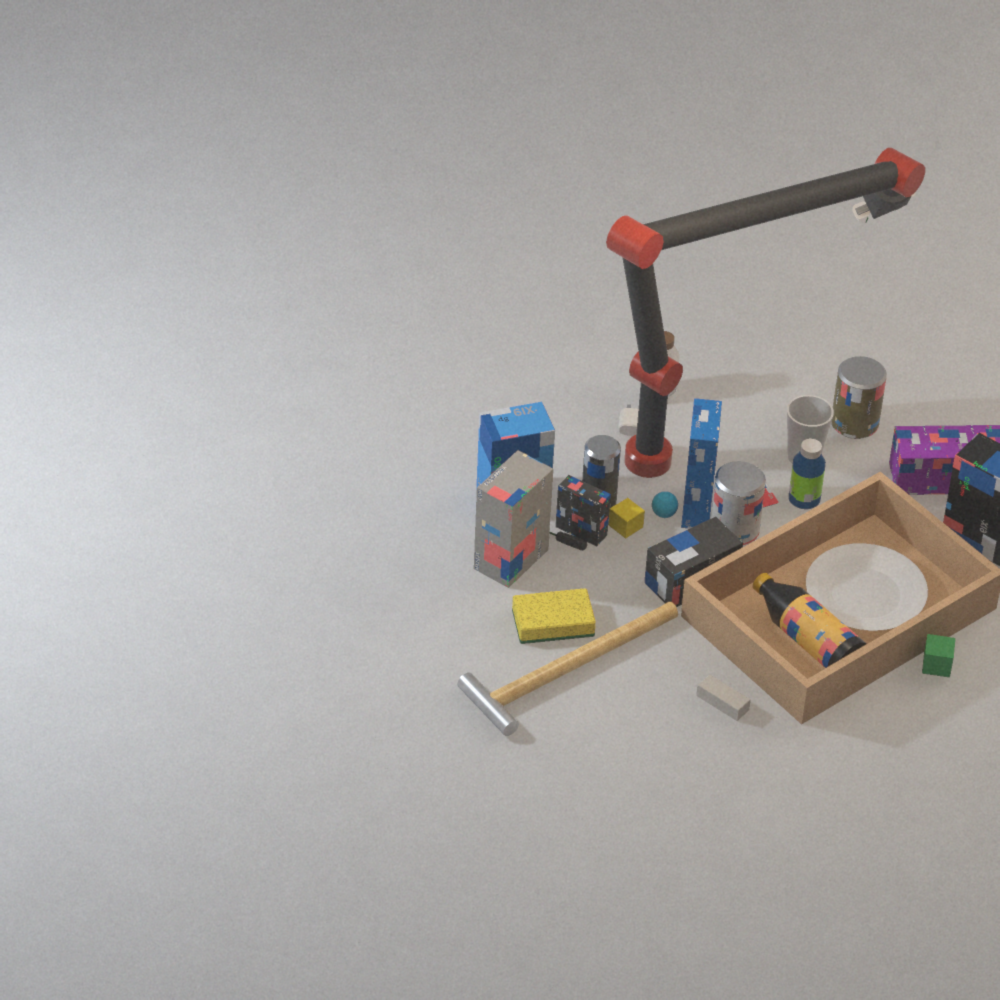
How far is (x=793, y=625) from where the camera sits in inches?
182.52

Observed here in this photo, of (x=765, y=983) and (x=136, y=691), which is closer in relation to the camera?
(x=765, y=983)

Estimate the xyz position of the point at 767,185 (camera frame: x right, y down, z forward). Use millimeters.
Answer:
(444, -522, 5433)

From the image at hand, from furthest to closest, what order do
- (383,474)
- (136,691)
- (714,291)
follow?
(714,291), (383,474), (136,691)

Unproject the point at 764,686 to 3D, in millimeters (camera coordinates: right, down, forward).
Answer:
(372, 262, 4602)

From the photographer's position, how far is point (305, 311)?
5.163 meters

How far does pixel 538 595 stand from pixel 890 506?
1.819 feet

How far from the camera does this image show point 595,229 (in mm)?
5334

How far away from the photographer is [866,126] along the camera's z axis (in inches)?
218.80

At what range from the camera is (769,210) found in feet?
15.375

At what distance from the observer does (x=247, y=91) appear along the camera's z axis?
557.0 centimetres

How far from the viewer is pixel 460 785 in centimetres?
446.3

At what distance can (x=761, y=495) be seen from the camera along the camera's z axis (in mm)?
4760

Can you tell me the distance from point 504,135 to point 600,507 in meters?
0.990

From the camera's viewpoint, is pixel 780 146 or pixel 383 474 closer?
pixel 383 474

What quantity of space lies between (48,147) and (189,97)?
268 millimetres

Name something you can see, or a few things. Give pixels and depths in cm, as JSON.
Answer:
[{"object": "hammer", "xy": [557, 668], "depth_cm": 459.4}, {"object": "sponge", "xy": [553, 616], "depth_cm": 465.7}]

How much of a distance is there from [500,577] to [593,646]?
19.6 centimetres
